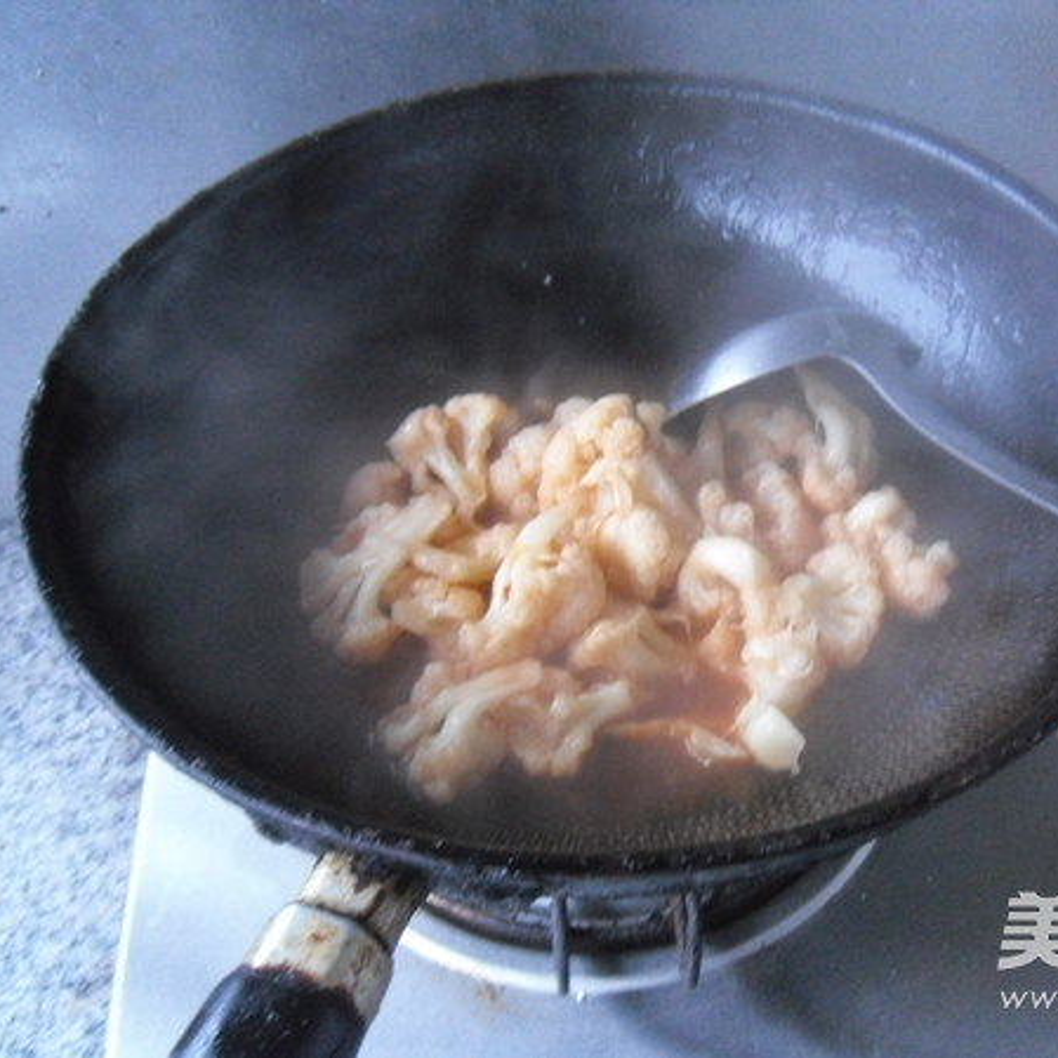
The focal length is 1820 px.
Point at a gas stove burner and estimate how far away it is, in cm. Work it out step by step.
Pixel: (618, 931)
Endpoints: (401, 946), (854, 875)
Size in the image = √((854 − 401)² + (946 − 875)²) = 459 px
True size ≈ 14.5 cm
Depth = focal length × true size ÷ size in the image = 1820 × 14.5 ÷ 459 = 57.5 cm
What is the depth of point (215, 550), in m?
0.59
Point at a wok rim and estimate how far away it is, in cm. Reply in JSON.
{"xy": [602, 863], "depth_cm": 45.2}
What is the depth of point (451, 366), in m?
0.68
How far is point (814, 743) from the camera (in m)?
0.56
